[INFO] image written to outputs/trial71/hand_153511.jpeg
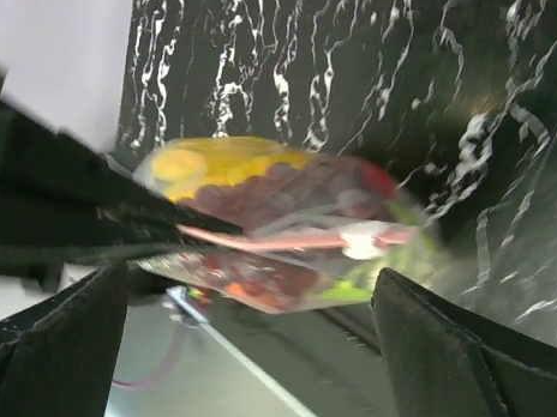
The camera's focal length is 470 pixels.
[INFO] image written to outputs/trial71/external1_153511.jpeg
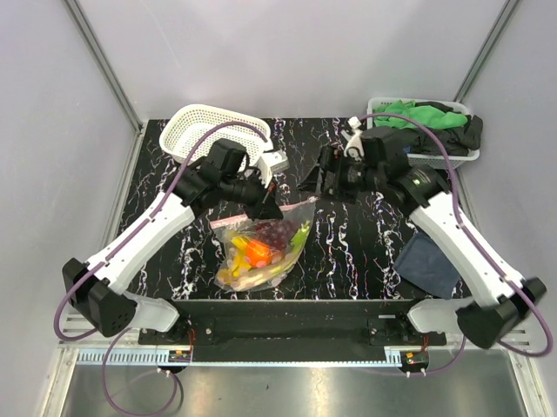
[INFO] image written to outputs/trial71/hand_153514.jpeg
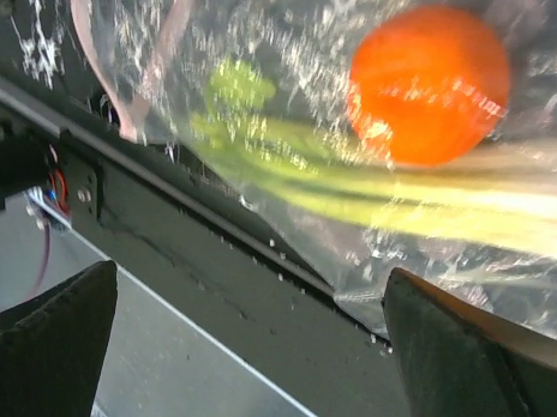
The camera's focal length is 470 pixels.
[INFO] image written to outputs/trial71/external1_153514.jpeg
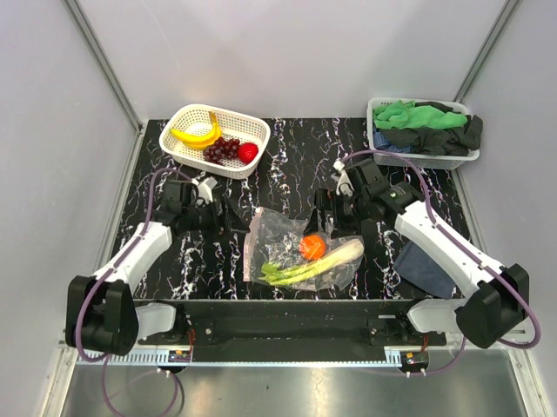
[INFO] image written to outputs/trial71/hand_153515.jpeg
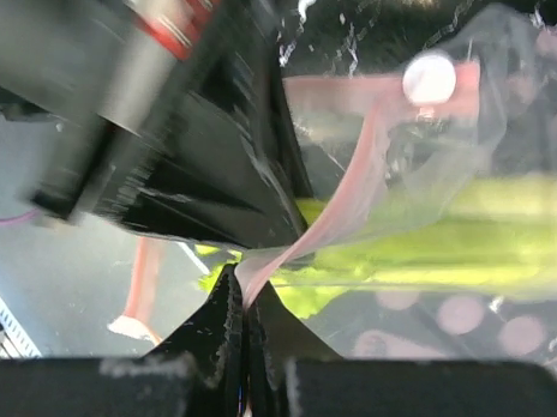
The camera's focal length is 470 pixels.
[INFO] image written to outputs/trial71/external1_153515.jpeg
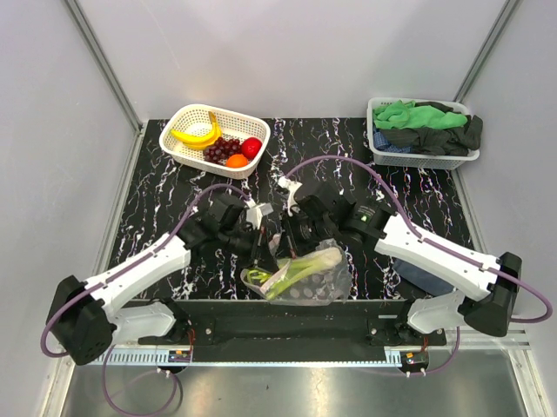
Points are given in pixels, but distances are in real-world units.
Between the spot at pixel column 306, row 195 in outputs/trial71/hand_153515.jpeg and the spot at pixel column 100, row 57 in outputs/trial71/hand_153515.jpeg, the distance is 0.10 m.
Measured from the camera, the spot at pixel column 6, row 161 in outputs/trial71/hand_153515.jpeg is 0.57 m away.
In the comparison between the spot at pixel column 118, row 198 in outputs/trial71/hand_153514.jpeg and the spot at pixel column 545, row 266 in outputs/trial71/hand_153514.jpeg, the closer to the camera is the spot at pixel column 545, row 266 in outputs/trial71/hand_153514.jpeg.
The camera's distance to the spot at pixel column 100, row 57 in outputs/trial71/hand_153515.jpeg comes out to 0.11 m.
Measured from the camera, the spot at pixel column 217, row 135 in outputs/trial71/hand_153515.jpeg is 0.14 m away.
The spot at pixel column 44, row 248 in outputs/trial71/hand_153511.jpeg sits 0.17 m from the camera.
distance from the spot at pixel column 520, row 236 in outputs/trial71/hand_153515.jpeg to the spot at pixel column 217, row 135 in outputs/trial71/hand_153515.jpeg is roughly 0.22 m
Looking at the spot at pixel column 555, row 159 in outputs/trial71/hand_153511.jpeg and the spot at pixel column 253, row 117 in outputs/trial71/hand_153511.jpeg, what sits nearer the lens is the spot at pixel column 555, row 159 in outputs/trial71/hand_153511.jpeg.
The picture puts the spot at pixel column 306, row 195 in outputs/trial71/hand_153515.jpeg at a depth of 0.19 m.
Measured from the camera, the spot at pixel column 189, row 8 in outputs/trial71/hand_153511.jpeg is 0.60 m away.
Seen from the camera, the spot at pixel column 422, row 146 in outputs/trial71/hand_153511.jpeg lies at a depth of 0.42 m.
